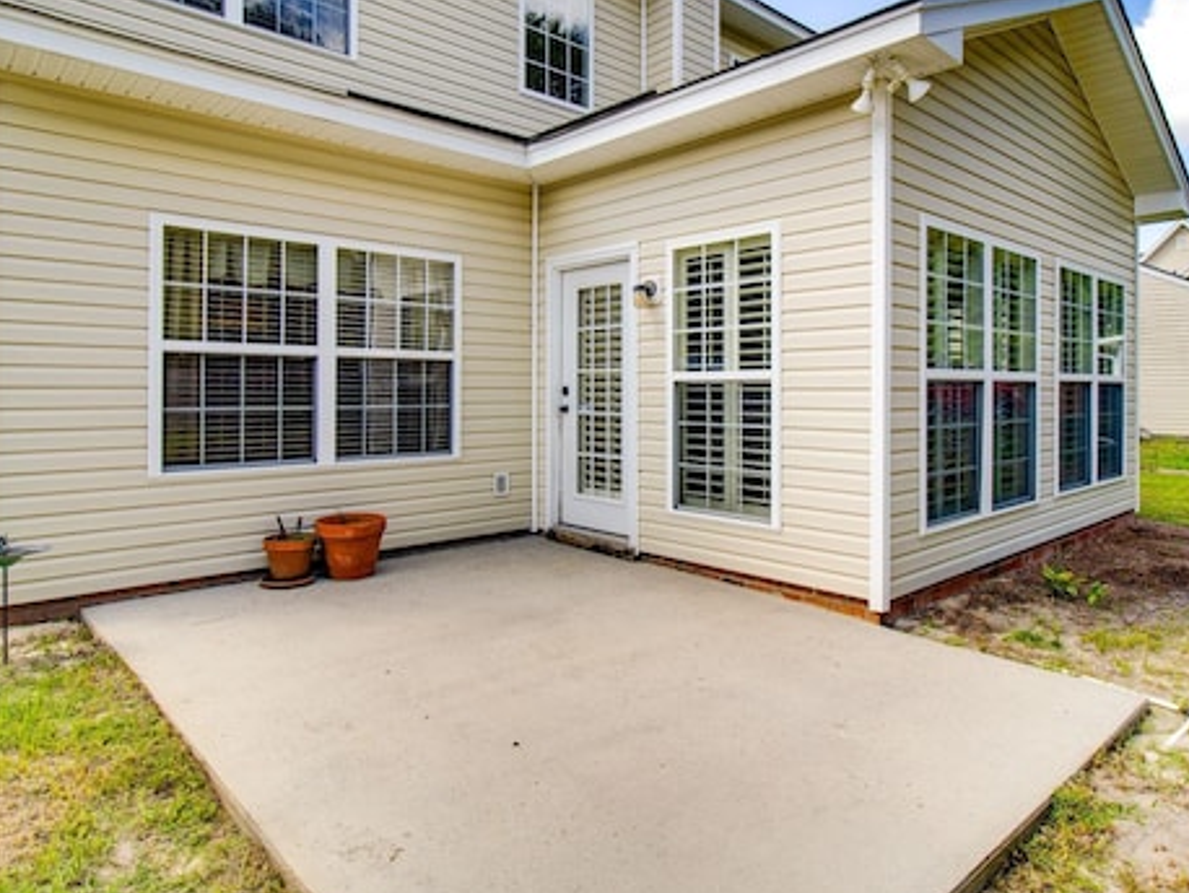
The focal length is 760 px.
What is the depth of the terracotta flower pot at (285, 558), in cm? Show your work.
Endpoints: (262, 547), (315, 547)
Actual size ≈ 32.3 cm
Size in the image = 315 − 262 = 53 px
Distance from the camera = focal length × actual size / size in the image = 760 × 32.3 / 53 = 463.2 cm
